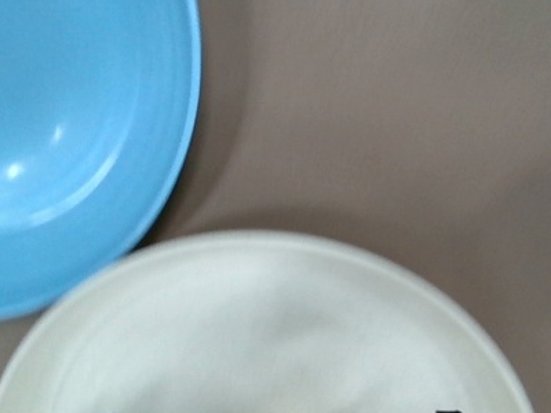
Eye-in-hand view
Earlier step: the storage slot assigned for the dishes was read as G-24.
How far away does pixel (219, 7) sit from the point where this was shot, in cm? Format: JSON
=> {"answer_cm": 20.5}
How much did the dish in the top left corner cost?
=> I can't tell its price from the photo.
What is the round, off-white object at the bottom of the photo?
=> It looks like a plate or shallow dish.
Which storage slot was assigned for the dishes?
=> Slot G-24.
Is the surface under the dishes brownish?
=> Yes, the surface is a brownish grey.
